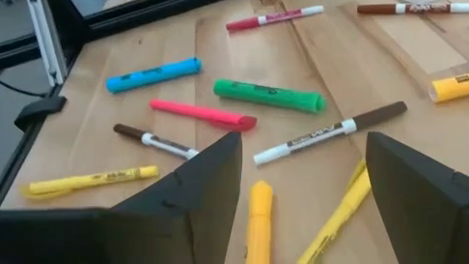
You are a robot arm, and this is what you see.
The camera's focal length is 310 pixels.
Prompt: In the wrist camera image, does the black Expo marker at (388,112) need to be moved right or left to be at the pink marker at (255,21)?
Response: left

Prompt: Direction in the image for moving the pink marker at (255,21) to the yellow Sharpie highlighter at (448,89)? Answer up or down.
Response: down

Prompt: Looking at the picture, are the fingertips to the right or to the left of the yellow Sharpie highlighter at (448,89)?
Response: left

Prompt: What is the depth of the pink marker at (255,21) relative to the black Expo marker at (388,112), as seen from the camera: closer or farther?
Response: farther

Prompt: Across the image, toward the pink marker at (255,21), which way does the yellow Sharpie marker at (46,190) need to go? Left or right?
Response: right

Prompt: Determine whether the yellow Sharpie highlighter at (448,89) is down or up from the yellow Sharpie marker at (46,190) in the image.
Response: up

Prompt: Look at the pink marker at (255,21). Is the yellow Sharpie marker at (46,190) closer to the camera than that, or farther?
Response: closer

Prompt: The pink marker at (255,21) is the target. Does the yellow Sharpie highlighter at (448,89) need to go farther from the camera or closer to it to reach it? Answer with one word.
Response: farther

